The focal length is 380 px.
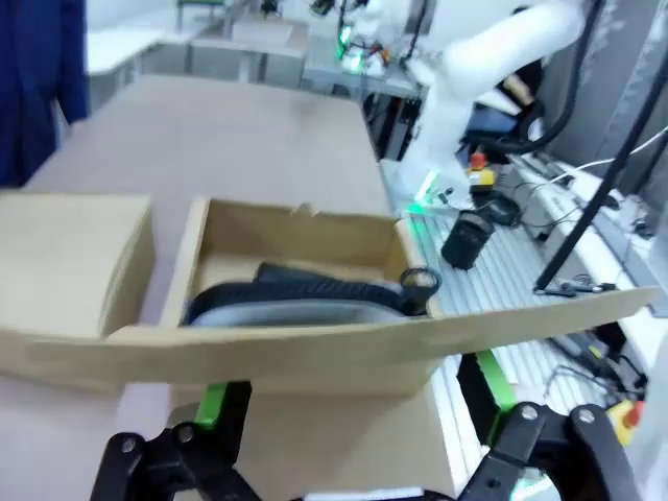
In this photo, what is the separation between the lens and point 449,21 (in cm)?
281.0

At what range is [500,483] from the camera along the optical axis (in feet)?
0.218

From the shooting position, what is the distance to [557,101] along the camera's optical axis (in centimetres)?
271.5

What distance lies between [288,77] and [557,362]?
2984 millimetres

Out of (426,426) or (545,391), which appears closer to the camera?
(426,426)

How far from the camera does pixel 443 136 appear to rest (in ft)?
2.636

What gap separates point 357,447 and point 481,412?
23.1cm

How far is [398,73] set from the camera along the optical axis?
191.1 centimetres

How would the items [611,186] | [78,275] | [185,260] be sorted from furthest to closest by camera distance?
[611,186]
[185,260]
[78,275]

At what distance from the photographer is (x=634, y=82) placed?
197.1cm

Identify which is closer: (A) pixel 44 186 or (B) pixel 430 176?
(A) pixel 44 186

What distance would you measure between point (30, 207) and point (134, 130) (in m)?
0.360

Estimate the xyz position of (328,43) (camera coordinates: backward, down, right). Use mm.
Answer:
(-2181, -1372, -36)

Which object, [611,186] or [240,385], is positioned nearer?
[240,385]

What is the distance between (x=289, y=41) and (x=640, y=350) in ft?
6.699

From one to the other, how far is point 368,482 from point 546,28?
811mm

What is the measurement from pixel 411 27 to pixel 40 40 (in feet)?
6.960

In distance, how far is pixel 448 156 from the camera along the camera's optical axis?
0.835 metres

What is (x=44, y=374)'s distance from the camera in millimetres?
263

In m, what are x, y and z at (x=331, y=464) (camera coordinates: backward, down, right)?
(-0.288, 0.177, -0.002)

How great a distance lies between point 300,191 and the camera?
0.580m

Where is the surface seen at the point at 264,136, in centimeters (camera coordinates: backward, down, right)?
(-68.9, -22.8, -13.2)

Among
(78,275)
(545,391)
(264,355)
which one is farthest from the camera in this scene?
(545,391)
